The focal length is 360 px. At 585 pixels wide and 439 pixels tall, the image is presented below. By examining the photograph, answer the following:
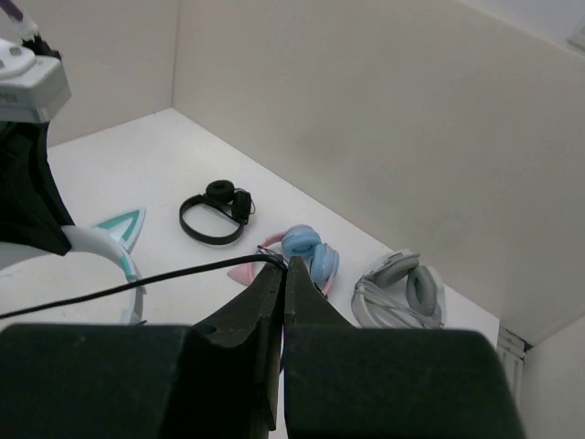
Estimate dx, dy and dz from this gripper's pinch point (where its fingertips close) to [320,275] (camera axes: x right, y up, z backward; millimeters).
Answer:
(46, -101, -589)

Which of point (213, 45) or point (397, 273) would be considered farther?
point (213, 45)

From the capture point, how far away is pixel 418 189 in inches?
32.36

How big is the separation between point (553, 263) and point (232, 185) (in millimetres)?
723

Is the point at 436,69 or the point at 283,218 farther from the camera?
the point at 283,218

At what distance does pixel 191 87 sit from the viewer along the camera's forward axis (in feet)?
3.358

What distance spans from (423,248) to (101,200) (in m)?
0.752

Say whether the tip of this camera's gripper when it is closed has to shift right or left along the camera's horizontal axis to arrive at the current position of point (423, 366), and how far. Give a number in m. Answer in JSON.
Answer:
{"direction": "right", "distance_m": 0.017}

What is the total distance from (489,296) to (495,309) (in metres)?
0.040

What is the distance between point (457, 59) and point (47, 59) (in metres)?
0.659

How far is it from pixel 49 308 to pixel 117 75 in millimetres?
584

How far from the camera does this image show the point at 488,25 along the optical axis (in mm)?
612

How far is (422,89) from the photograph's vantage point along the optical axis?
28.06 inches

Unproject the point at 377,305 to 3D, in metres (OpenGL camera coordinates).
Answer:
(0.163, -0.188, -0.765)

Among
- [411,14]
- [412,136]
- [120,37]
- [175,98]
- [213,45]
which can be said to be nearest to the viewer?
[411,14]

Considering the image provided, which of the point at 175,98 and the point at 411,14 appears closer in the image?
the point at 411,14

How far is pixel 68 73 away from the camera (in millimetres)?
774

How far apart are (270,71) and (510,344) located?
0.877 meters

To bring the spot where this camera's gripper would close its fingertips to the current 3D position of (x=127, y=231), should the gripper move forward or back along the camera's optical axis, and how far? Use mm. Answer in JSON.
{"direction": "forward", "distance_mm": 160}

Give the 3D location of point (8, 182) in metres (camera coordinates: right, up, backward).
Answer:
(-0.206, 0.024, -0.250)

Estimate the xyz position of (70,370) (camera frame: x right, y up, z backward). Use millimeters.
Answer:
(-20, -13, -31)

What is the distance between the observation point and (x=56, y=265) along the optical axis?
63.3 cm

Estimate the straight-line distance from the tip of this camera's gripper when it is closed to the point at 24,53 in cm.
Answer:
19.8

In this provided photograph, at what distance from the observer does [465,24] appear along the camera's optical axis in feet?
2.059

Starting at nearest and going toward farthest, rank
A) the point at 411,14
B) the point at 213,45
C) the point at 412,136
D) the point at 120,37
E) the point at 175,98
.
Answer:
the point at 411,14 < the point at 412,136 < the point at 120,37 < the point at 213,45 < the point at 175,98

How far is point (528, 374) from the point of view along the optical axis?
2.664 feet

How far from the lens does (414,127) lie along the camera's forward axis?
2.487ft
